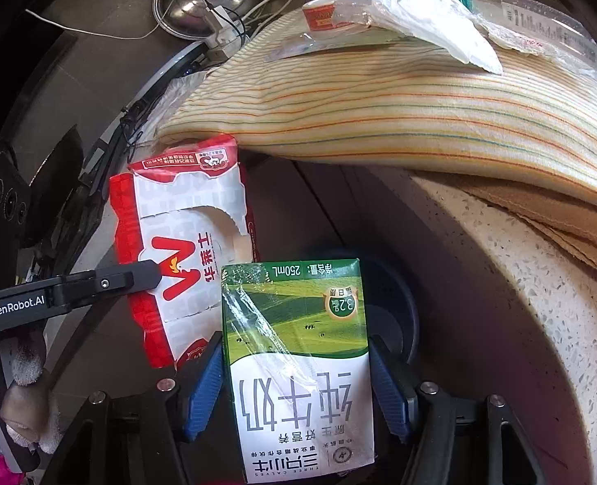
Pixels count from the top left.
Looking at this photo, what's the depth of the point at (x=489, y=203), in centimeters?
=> About 8.7 cm
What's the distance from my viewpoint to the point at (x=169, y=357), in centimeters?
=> About 14.1 cm
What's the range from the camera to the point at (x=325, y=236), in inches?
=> About 16.0 in
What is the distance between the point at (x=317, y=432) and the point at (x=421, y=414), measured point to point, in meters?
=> About 0.051 m
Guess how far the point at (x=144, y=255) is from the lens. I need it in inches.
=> About 5.5 in
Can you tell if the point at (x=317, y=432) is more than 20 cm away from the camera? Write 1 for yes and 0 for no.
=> 0
